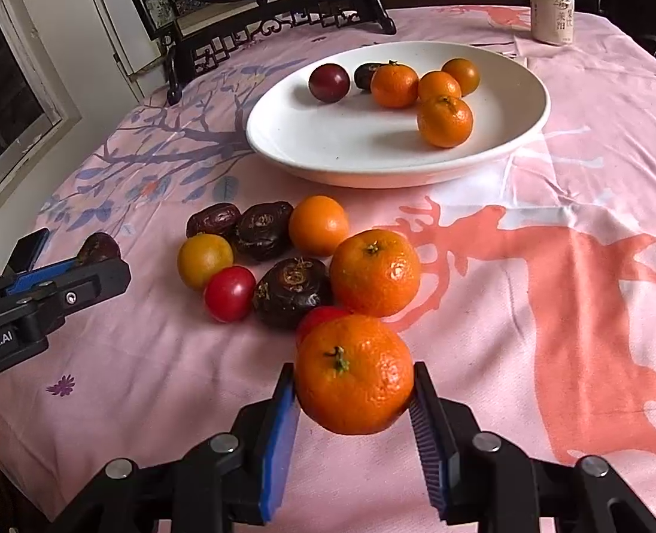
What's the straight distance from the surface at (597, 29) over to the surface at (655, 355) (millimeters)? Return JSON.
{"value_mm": 595}
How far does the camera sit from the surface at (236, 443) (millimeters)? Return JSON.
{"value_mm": 76}
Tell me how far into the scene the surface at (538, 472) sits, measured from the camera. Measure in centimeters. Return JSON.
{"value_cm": 6.3}
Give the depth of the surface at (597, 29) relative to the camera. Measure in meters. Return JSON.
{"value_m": 0.395}
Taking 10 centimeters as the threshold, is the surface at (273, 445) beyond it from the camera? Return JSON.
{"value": false}
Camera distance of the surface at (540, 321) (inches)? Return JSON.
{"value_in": 6.2}
